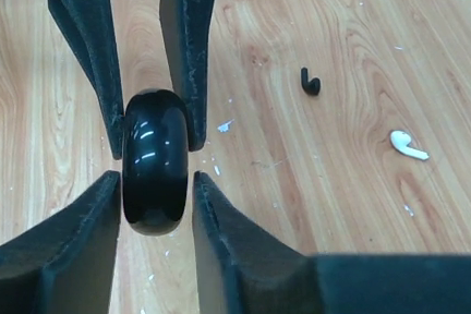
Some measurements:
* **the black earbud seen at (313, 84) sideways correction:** 0.13 metres right
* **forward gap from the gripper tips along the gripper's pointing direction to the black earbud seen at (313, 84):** 0.19 metres
